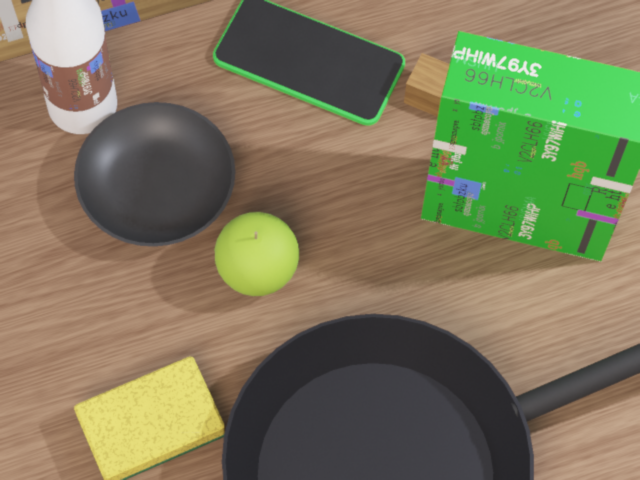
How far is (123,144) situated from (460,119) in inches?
12.98

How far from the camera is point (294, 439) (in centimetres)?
138.0

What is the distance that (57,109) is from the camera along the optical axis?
4.799 ft

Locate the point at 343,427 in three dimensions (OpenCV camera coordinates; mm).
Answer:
(19, 149, 1385)

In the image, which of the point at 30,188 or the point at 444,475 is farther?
the point at 30,188

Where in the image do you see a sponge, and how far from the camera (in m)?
[150,420], 1.363 m

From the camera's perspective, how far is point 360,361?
1405 mm

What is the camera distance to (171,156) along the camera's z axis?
148.2 cm

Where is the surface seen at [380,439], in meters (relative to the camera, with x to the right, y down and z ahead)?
(0.048, 0.159, 1.381)

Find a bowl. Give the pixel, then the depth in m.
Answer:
[154,174], 1.474 m

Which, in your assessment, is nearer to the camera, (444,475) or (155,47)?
(444,475)

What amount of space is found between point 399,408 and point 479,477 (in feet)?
0.276

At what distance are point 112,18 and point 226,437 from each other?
3.781 ft

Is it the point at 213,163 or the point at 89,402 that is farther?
the point at 213,163

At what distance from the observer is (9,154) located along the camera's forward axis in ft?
4.869

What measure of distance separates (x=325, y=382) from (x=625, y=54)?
0.408m

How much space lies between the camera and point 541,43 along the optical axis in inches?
60.57

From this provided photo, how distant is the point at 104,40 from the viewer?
4.605 feet

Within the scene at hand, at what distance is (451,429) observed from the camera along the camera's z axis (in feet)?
4.547
